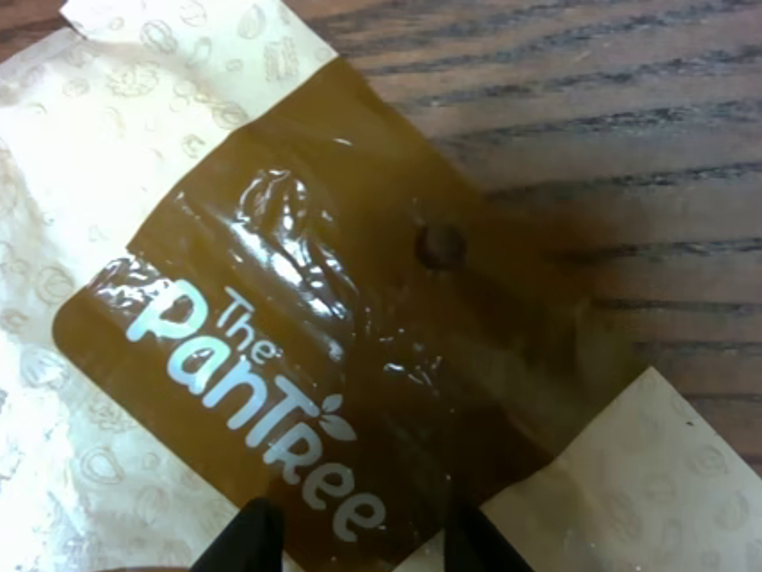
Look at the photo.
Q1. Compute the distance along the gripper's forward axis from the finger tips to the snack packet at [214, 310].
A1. about 0.6 inches

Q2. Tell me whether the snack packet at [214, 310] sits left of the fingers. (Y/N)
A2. Y

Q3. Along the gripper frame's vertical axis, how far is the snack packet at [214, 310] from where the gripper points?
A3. 1.3 inches up

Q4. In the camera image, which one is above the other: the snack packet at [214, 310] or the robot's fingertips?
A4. the snack packet at [214, 310]

